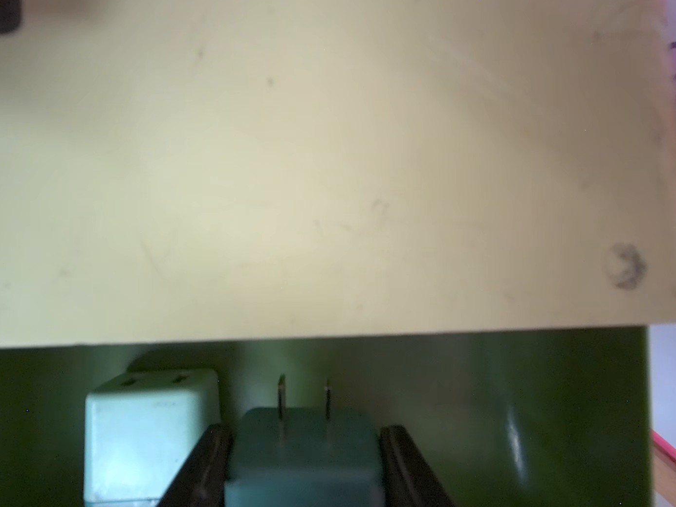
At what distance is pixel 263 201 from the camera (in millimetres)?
69

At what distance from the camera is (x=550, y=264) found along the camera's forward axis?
0.073m

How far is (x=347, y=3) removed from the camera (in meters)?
0.075

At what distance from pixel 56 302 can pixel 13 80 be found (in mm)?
46

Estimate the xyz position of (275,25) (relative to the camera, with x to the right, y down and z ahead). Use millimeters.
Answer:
(-14, -47, 73)

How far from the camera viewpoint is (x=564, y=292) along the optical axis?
73mm

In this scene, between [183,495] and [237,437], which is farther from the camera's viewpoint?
[237,437]

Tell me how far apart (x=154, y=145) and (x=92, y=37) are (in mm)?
27

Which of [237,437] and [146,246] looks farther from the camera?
[237,437]

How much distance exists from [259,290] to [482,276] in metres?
0.047

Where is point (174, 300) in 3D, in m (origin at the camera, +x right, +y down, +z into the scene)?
(-0.034, 0.009, 0.065)

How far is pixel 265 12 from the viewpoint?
0.073m

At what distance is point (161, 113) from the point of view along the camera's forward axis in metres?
0.069

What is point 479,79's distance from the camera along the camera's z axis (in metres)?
0.077

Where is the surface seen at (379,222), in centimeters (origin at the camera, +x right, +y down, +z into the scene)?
(0.8, -0.6, 7.1)

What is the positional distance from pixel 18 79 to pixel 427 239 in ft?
0.307

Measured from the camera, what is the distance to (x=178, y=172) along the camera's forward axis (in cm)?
6.8

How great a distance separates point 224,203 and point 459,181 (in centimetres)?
5.1

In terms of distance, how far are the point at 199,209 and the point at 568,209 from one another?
0.079 m

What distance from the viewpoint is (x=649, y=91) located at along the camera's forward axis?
0.080 m
